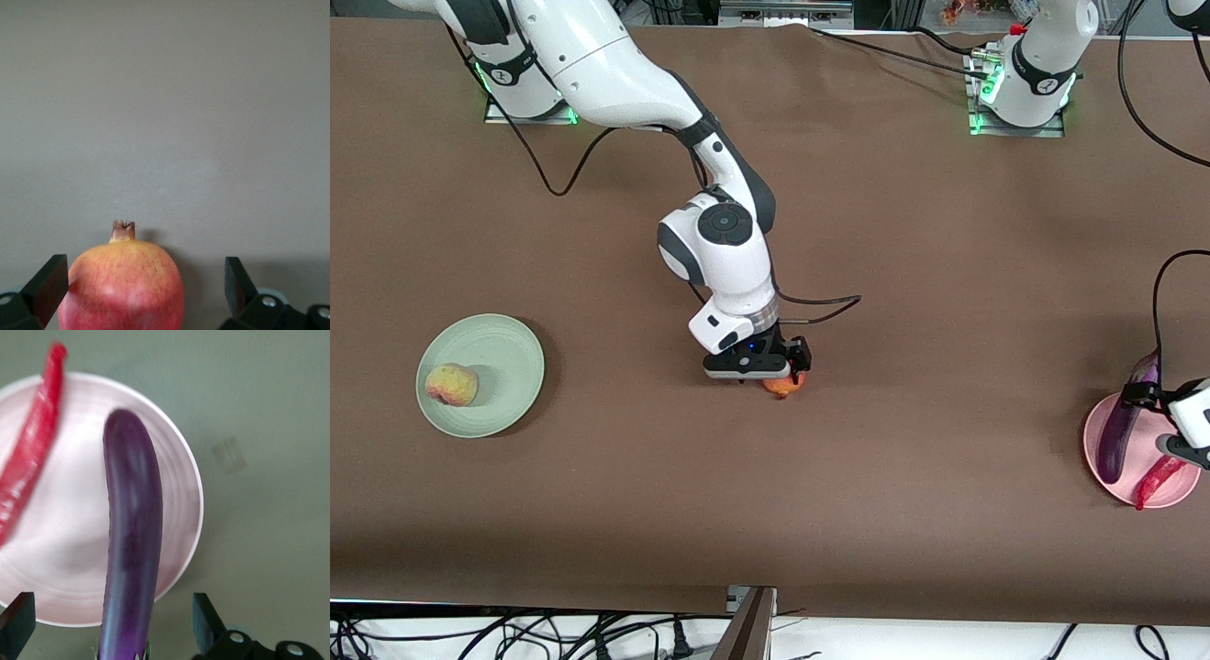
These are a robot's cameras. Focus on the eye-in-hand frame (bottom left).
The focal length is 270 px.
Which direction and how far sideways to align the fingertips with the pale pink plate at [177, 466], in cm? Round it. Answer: Right: 5 cm
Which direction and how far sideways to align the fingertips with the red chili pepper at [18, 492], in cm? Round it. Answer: Left: 7 cm
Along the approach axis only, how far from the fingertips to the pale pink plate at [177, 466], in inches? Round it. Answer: About 2 in
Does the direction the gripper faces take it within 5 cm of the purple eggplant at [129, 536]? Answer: Yep
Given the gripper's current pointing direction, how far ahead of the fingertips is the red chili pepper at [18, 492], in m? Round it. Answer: About 0.04 m
